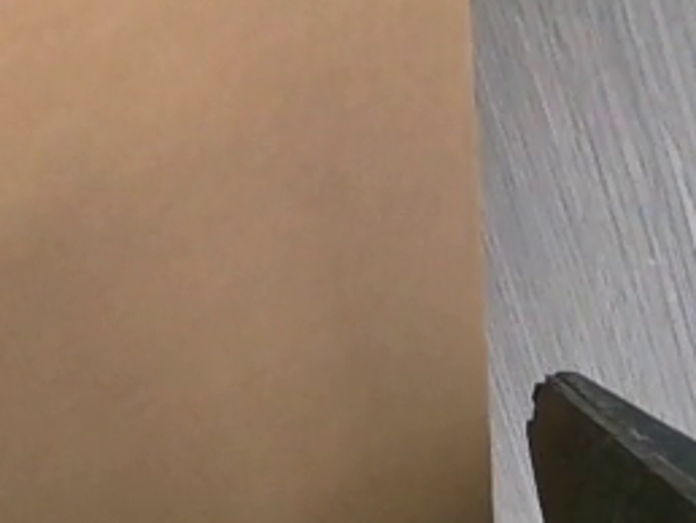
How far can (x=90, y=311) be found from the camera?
11.8 cm

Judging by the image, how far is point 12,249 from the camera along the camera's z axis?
113 mm

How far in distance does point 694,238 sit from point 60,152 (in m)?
0.231

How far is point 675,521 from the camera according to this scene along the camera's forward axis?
102 mm

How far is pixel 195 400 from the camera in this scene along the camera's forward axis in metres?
0.126

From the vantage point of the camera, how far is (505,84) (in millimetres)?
287

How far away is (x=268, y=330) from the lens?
12.9 cm

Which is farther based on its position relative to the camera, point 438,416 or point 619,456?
point 438,416

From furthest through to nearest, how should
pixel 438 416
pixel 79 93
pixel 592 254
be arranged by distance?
pixel 592 254
pixel 438 416
pixel 79 93

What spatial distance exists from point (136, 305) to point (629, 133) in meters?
0.205

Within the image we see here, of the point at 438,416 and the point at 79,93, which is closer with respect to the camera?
the point at 79,93

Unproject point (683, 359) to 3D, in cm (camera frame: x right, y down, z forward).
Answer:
(9.8, 2.9, 31.9)

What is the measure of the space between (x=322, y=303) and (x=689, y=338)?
212mm

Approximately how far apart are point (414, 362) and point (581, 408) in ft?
0.071

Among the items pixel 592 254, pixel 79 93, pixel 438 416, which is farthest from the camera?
pixel 592 254

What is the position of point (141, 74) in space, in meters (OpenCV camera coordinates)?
(-0.023, -0.021, 0.116)

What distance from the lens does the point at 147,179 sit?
0.119 metres

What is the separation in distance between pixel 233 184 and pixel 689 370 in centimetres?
23.1

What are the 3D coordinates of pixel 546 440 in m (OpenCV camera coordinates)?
(0.026, 0.024, 0.145)

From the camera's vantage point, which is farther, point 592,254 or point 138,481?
point 592,254

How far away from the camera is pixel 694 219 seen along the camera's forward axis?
0.304 m

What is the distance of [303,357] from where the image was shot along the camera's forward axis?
132 millimetres

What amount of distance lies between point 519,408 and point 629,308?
1.72 inches
